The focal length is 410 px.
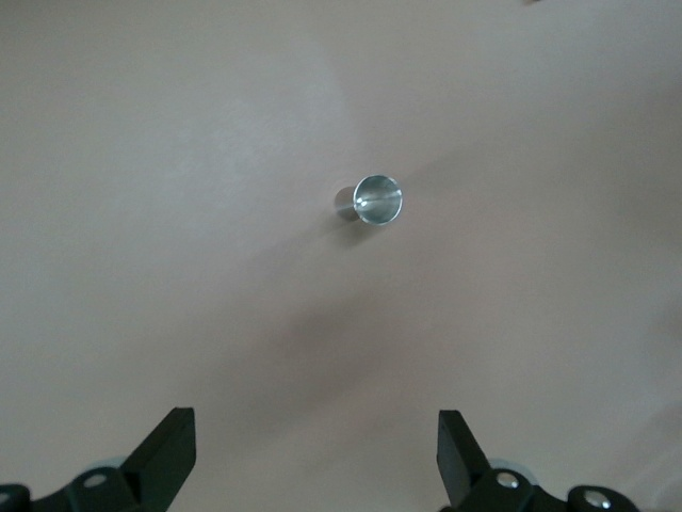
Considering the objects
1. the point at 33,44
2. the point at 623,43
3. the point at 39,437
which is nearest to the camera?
the point at 33,44

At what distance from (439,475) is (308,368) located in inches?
9.59

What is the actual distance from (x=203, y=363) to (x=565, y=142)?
543 millimetres

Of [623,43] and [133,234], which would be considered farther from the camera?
[623,43]

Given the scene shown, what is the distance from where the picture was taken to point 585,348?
59.5cm

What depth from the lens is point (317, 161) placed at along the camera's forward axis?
480 mm

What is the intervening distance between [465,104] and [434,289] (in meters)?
0.24

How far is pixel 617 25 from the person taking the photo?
0.55 meters

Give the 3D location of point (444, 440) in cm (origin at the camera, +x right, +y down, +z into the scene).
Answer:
(3.4, 6.1, 14.0)

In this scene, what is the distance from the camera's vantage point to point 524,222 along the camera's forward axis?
55.2 cm

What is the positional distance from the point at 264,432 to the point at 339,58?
1.479 ft

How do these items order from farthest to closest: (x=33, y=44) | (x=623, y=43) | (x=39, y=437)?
1. (x=623, y=43)
2. (x=39, y=437)
3. (x=33, y=44)

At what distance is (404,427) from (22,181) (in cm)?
51.7

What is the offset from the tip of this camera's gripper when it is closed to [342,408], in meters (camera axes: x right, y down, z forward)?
(0.007, 0.123, 0.353)

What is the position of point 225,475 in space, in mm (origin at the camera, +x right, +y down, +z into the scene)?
(-143, 257, 491)

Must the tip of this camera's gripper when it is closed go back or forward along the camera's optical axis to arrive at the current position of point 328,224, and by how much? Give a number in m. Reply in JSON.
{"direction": "forward", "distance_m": 0.326}

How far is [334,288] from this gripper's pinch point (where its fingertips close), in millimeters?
337

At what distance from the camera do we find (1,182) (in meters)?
0.41

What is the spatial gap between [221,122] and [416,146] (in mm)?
230

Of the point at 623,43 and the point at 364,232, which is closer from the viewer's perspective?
the point at 364,232

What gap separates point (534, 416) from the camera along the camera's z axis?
0.59 metres

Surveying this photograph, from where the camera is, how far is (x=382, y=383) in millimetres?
527

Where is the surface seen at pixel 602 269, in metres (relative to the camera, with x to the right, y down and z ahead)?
(0.370, 0.013, 0.588)

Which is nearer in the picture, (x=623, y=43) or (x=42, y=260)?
(x=42, y=260)

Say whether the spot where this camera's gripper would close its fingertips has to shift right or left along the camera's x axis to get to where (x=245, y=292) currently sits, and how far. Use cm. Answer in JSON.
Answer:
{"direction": "left", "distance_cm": 10.4}

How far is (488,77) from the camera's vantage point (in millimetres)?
518

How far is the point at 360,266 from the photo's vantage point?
50.4 cm
